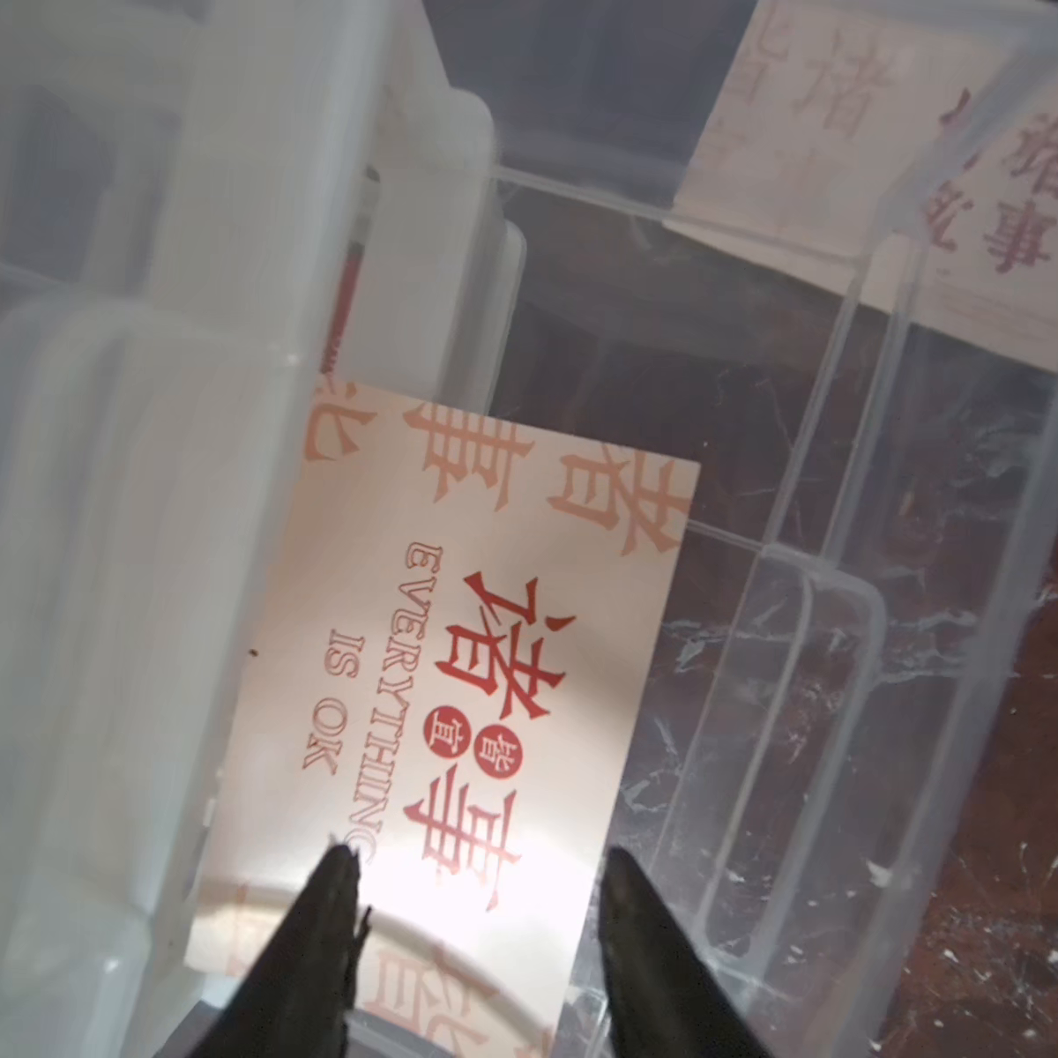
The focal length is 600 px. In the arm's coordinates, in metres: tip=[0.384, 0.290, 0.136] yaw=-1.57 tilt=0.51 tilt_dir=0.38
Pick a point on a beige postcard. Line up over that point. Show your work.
Beige postcard: at (468, 695)
Where the gripper would land: (515, 765)
Offset right in the image ≈ -0.012 m
Offset up in the image ≈ 0.014 m
Image right, in the arm's axes = (cos(yaw), sin(yaw)) = (cos(-1.57), sin(-1.57)) = (0.001, -1.000)
Image up, in the arm's axes = (-sin(yaw), cos(yaw)) = (1.000, 0.001)
Move = offset right · image right + offset up · image up = -0.012 · (0.001, -1.000) + 0.014 · (1.000, 0.001) = (0.014, 0.012) m
New position = tip + move = (0.384, 0.290) + (0.014, 0.012) = (0.398, 0.302) m
Length of the move = √(0.014² + 0.012²) = 0.018 m
Lined up to begin with (within 0.02 m)? 0.018 < 0.02, so yes
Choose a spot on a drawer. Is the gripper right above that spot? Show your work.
Drawer: at (975, 566)
Where the gripper would land: (515, 765)
Offset right in the image ≈ 0.137 m
Offset up in the image ≈ 0.042 m
Image right, in the arm's axes = (cos(yaw), sin(yaw)) = (cos(-1.57), sin(-1.57)) = (0.001, -1.000)
Image up, in the arm's axes = (-sin(yaw), cos(yaw)) = (1.000, 0.001)
Move = offset right · image right + offset up · image up = 0.137 · (0.001, -1.000) + 0.042 · (1.000, 0.001) = (0.042, -0.137) m
New position = tip + move = (0.384, 0.290) + (0.042, -0.137) = (0.426, 0.153) m
Length of the move = √(0.042² + (-0.137)²) = 0.143 m
Lined up (within 0.02 m)? 0.143 ≥ 0.02, so no
